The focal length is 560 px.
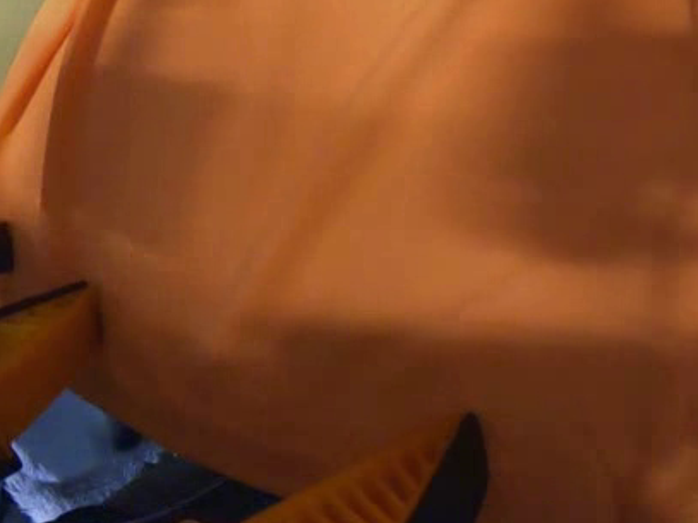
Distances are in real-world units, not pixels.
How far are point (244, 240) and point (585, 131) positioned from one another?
11.0 centimetres

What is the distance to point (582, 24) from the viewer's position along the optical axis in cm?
12.3

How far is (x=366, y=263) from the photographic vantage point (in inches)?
6.08

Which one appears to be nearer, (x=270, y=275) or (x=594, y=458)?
(x=594, y=458)

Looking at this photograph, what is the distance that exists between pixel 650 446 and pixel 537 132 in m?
0.099

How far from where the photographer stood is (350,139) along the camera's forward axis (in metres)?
0.155

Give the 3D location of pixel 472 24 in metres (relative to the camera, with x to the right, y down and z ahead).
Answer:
(0.030, -0.074, 0.137)

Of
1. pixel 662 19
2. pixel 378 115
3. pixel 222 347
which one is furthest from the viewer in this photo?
pixel 222 347

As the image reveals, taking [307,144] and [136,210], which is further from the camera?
[136,210]

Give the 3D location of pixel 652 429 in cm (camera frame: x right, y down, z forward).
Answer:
(7.3, 5.2, 12.1)

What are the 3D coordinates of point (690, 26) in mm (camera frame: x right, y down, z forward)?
(84, -71, 110)

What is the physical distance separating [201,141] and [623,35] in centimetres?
14.2

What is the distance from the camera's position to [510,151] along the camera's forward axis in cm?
13.4

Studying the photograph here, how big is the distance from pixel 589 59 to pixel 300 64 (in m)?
0.089

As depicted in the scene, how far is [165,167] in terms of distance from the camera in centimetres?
19.6

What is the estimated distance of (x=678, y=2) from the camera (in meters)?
0.110

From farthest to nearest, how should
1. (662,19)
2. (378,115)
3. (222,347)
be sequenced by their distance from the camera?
1. (222,347)
2. (378,115)
3. (662,19)

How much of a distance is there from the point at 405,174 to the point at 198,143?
0.083 meters

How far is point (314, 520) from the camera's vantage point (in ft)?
0.349

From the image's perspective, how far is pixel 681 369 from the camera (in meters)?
0.117

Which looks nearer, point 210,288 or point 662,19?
point 662,19

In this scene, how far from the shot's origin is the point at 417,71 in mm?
145

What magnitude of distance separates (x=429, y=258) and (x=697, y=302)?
71mm
